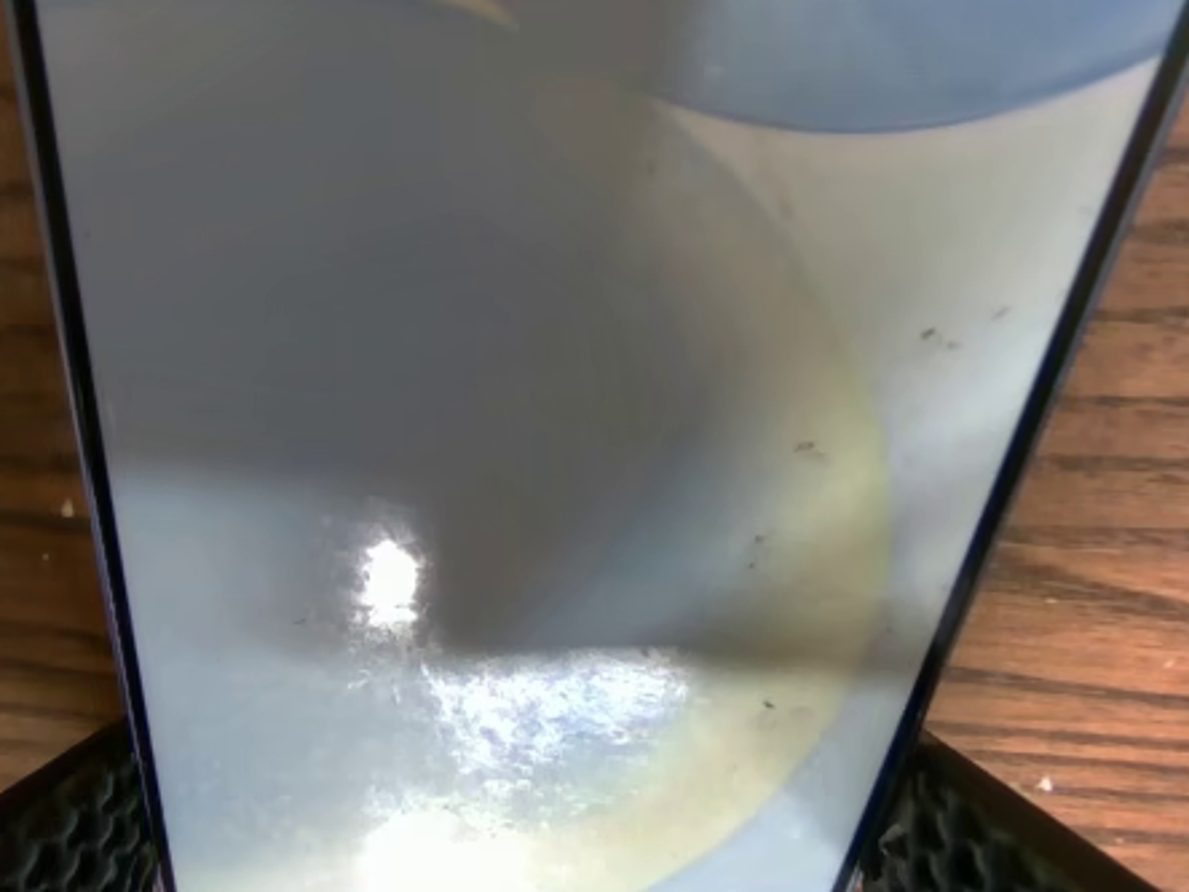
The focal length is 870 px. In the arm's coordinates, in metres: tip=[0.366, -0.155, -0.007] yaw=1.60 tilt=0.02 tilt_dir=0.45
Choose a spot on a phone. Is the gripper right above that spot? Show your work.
Phone: pixel (579, 274)
Going straight down, the gripper lands at: (470, 772)
Gap right in the image ≈ 0.008 m
Gap up in the image ≈ 0.057 m
Image right, in the arm's axes = (cos(yaw), sin(yaw)) = (cos(1.60), sin(1.60)) = (-0.029, 1.000)
Image up, in the arm's axes = (-sin(yaw), cos(yaw)) = (-1.000, -0.029)
Move = gap right · image right + gap up · image up = 0.008 · (-0.029, 1.000) + 0.057 · (-1.000, -0.029) = (-0.057, 0.006) m
Target = tip + move = (0.366, -0.155) + (-0.057, 0.006) = (0.309, -0.149) m
Length of the move = √((-0.057)² + 0.006²) = 0.057 m
Lined up (within 0.02 m)? 0.057 ≥ 0.02, so no
